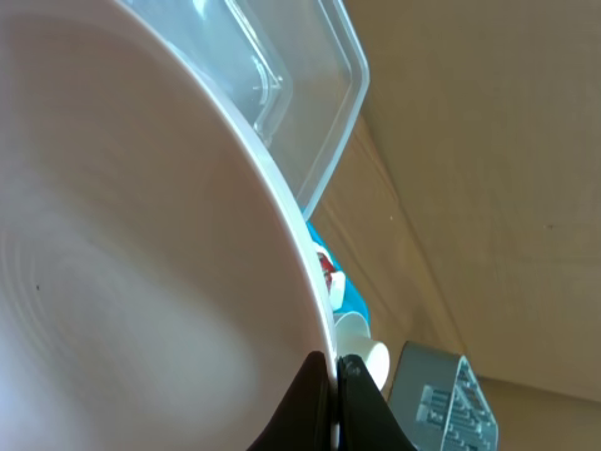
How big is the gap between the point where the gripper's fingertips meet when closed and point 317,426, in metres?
0.033

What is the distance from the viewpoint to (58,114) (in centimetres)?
11.3

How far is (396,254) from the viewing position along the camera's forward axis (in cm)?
68.7

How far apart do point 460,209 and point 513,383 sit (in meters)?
0.762

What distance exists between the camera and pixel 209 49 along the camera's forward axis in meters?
0.354

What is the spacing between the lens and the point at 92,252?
5.03 inches

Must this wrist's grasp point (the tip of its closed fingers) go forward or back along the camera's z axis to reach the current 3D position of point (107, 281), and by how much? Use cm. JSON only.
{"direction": "forward", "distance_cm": 3.4}

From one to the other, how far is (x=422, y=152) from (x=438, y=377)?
0.380 m

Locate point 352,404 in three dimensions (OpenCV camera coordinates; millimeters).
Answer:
(9, 30, 67)

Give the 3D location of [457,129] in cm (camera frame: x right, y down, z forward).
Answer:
(21.0, -12.8, 52.6)

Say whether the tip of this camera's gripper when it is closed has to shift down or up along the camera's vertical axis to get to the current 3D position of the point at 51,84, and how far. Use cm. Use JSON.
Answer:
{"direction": "up", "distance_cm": 7.0}

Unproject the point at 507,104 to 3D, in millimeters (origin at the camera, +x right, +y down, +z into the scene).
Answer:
(248, -145, 465)

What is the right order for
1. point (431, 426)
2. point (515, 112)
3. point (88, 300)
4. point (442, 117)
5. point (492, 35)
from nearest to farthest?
1. point (88, 300)
2. point (492, 35)
3. point (515, 112)
4. point (442, 117)
5. point (431, 426)

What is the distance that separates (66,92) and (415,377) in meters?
0.700

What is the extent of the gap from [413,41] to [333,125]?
0.192 metres

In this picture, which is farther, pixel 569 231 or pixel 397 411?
pixel 397 411

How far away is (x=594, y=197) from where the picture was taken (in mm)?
510

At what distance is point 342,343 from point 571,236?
405 mm

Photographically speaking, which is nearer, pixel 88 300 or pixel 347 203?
pixel 88 300

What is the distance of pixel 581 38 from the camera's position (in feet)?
1.231

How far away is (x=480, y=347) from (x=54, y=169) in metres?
1.103

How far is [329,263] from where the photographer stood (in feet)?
1.509

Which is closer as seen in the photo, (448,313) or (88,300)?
(88,300)

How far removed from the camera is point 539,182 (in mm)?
533

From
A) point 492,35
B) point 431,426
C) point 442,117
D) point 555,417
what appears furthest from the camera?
point 555,417

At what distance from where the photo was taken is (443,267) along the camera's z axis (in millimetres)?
801

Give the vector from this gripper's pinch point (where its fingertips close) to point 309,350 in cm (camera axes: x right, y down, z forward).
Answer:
(-0.4, -0.2, 0.9)
